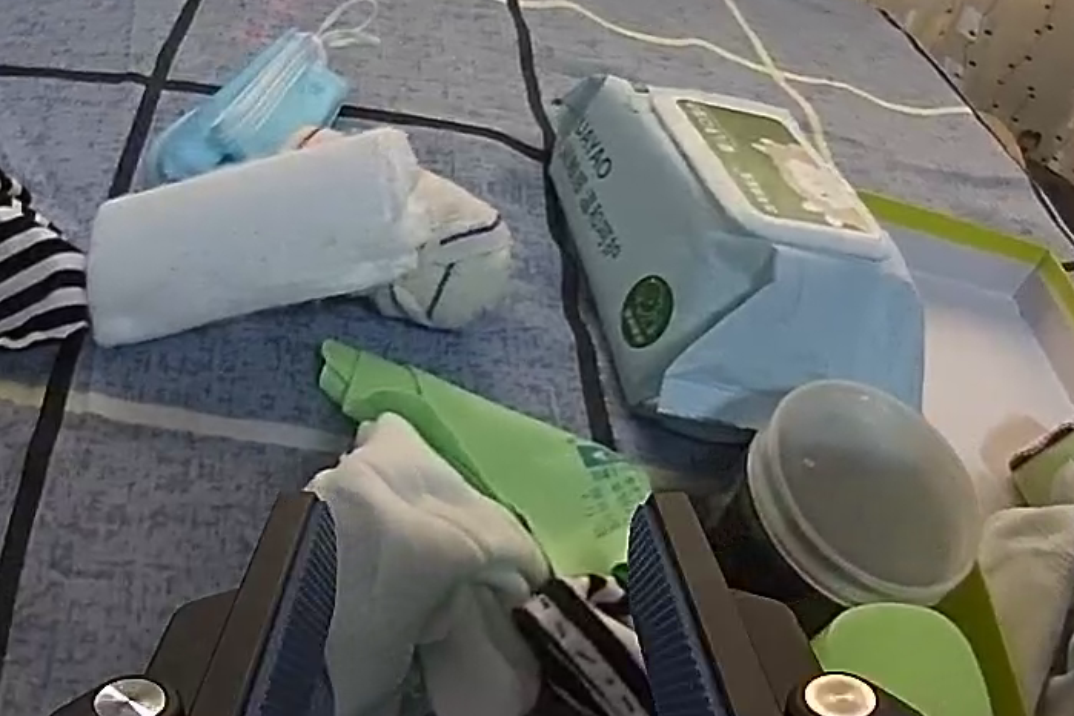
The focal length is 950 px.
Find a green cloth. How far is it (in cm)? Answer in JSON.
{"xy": [481, 434], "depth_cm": 25.9}
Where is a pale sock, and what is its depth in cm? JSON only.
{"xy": [435, 603], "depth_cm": 18.8}
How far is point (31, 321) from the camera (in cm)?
25.0
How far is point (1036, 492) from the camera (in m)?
0.304
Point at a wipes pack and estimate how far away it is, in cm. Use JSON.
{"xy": [712, 234], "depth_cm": 28.4}
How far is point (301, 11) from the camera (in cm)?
43.9
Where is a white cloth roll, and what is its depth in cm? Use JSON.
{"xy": [251, 249], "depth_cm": 26.1}
